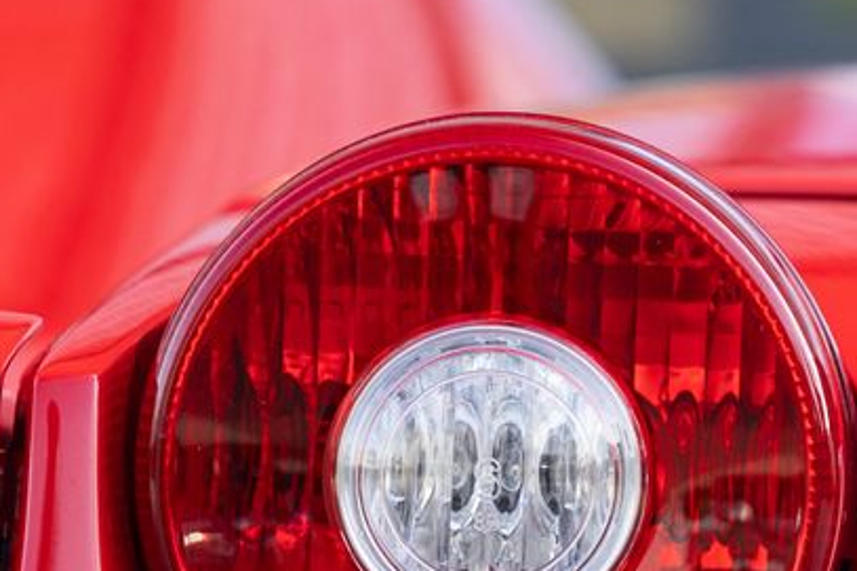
please estimate depth for the red taillight lens @ (493, 473)
[mm] Answer: about 823 mm
Tell me the distance from the viewpoint to the chrome reflector ring @ (489, 475). [mm] Answer: about 823 mm
depth from camera for pixel (790, 422)
[mm] Answer: about 828 mm
What distance separates pixel (409, 264) from the camera (mm)? Answer: about 825 mm
How far is pixel (679, 390) to the chrome reflector ring @ (489, 475) (mm)? Answer: about 44 mm
Distance between pixel (790, 422) and the red taillight lens @ (493, 473) please
[mm] Answer: about 64 mm
